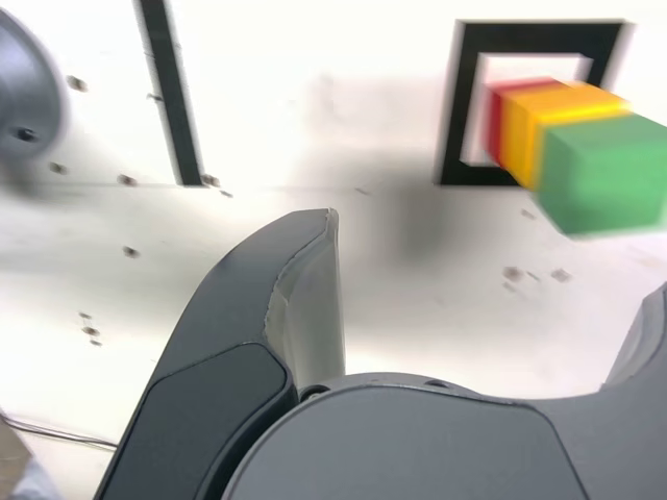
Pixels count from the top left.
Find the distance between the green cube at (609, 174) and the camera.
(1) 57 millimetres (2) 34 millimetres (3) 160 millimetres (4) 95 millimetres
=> 3
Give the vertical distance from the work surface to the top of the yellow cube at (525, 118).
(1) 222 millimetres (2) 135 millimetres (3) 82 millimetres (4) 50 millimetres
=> 3
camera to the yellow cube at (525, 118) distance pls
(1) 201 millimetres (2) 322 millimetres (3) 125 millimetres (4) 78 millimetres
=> 1
